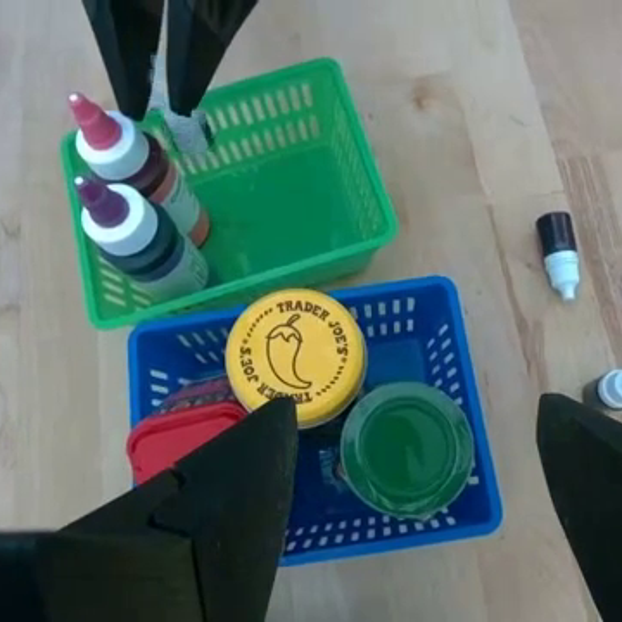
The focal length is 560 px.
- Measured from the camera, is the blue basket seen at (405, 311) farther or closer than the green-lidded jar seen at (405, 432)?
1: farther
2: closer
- 1
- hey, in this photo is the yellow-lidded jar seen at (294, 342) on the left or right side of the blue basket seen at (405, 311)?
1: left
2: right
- 1
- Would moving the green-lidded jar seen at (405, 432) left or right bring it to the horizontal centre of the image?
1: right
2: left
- 2
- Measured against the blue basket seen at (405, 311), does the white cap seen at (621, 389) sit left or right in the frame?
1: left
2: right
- 2
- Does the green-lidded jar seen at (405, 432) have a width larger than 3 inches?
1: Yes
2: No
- 2
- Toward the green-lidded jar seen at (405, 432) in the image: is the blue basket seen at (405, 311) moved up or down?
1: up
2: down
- 2
